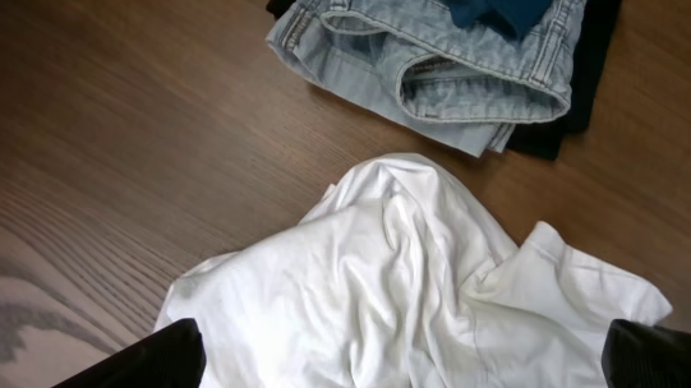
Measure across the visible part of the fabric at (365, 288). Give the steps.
True size ≈ 40.7 cm
Endpoints: (170, 288), (654, 288)
Size in the image = 654 - 170 = 484 px
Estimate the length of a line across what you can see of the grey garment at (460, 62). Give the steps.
True size ≈ 21.6 cm
Endpoints: (269, 44), (569, 73)
Size in the image = sqrt((569 - 269)^2 + (73 - 44)^2) = 301 px
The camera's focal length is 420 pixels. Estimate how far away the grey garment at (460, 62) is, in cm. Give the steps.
Distance = focal length * true size / size in the image = 420 * 21.6 / 301 = 30.1 cm
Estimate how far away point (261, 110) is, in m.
0.35
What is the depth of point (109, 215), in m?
0.34
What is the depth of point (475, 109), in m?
0.31
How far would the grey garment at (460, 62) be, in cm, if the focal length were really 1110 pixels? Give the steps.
Distance = focal length * true size / size in the image = 1110 * 21.6 / 301 = 79.7 cm
